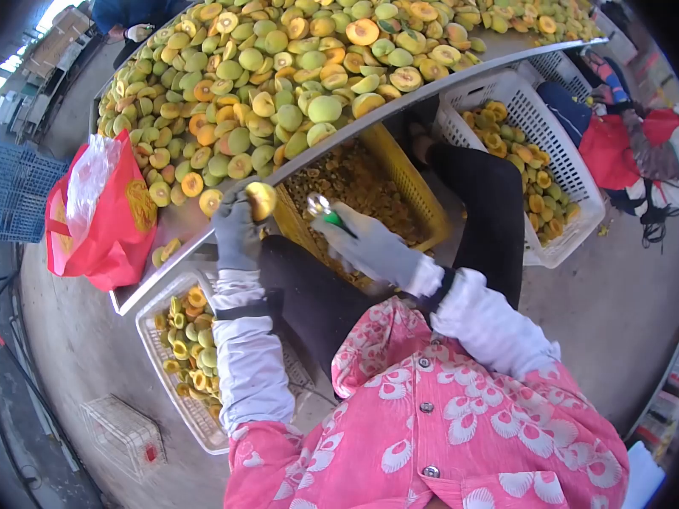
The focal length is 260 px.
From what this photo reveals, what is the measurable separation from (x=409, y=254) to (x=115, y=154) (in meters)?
0.610

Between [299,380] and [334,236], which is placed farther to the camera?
[299,380]

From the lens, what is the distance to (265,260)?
0.497 metres

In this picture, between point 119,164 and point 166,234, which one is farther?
point 166,234

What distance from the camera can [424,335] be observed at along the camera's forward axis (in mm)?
394

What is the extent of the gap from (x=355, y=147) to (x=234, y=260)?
28.04 inches

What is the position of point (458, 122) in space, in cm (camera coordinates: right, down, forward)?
(30.9, -34.1, 56.0)

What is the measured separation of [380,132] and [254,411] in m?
0.636

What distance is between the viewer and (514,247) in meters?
0.436

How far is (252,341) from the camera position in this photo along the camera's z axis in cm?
32.0

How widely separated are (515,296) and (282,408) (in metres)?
0.481

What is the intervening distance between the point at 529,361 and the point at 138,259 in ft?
2.593

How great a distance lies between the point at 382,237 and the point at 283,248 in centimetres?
24.9

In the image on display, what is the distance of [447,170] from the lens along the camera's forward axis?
2.237 feet

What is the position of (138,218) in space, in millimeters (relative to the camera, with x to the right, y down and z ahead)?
(-413, -80, 420)

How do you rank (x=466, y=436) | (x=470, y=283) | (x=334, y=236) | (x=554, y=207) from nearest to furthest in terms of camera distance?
1. (x=466, y=436)
2. (x=470, y=283)
3. (x=334, y=236)
4. (x=554, y=207)

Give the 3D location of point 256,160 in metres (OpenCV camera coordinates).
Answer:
(-0.156, -0.181, 0.460)

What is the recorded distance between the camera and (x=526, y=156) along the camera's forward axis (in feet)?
1.936

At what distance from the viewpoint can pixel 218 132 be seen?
0.479 m

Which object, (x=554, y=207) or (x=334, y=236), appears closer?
(x=334, y=236)

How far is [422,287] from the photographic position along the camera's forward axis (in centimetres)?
30.1

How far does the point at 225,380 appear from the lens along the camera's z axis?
0.981ft

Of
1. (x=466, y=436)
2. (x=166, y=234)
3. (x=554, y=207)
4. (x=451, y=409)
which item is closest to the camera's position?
(x=466, y=436)
